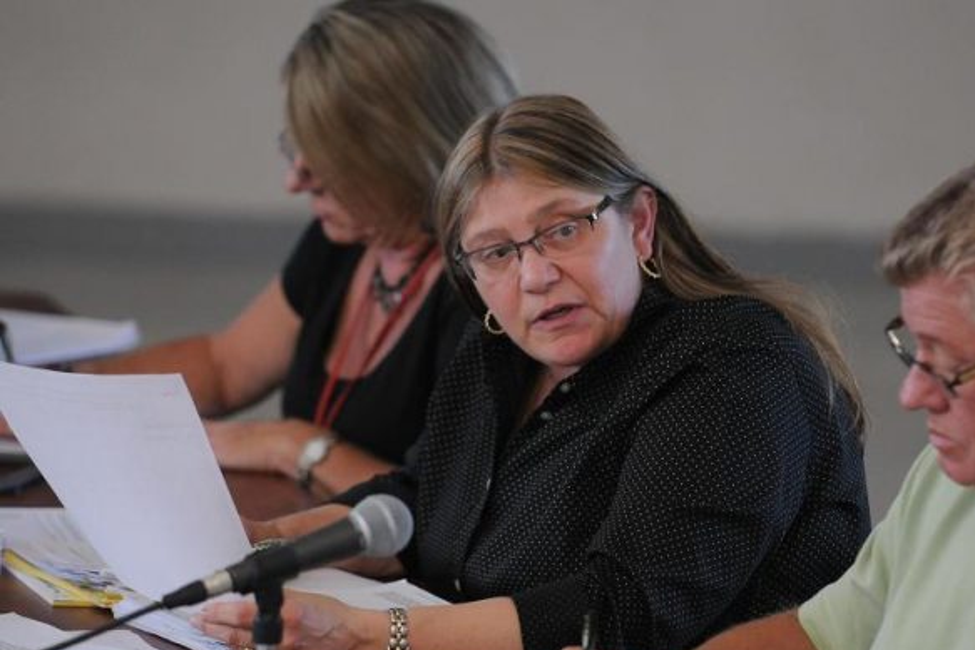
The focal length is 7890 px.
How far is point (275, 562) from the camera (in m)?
6.752
